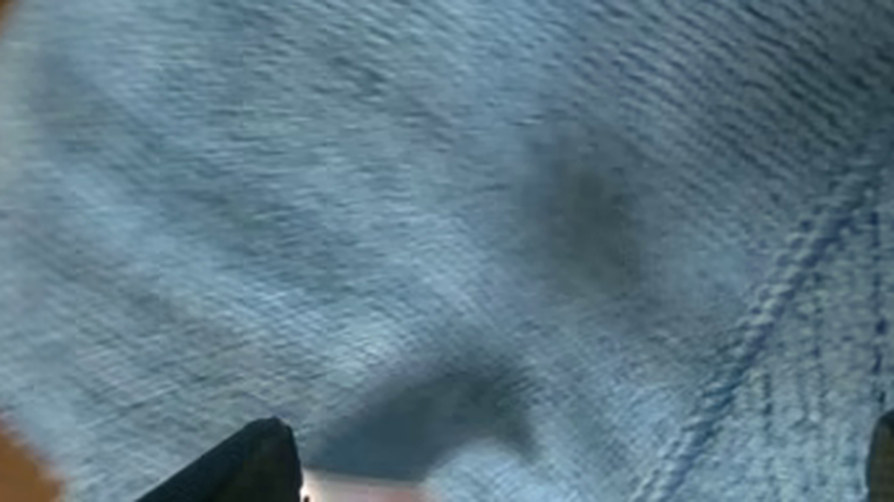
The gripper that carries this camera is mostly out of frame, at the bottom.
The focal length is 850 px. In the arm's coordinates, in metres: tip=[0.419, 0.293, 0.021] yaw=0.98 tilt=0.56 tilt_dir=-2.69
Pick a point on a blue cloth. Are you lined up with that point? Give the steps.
Blue cloth: pixel (649, 87)
Spot straight below the gripper: (668, 391)
Offset right in the picture ≈ -0.004 m
Offset up in the picture ≈ 0.043 m
Picture right, in the arm's axes = (cos(yaw), sin(yaw)) = (cos(0.98), sin(0.98)) = (0.557, 0.830)
Picture up, in the arm's axes = (-sin(yaw), cos(yaw)) = (-0.830, 0.557)
Move = offset right × picture right + offset up × picture up = -0.004 × (0.557, 0.830) + 0.043 × (-0.830, 0.557) = (-0.038, 0.021) m
Goal = tip + move = (0.419, 0.293) + (-0.038, 0.021) = (0.381, 0.314) m
Length of the move = √((-0.038)² + 0.021²) = 0.043 m
Lined up (within 0.02 m)? 0.043 ≥ 0.02, so no
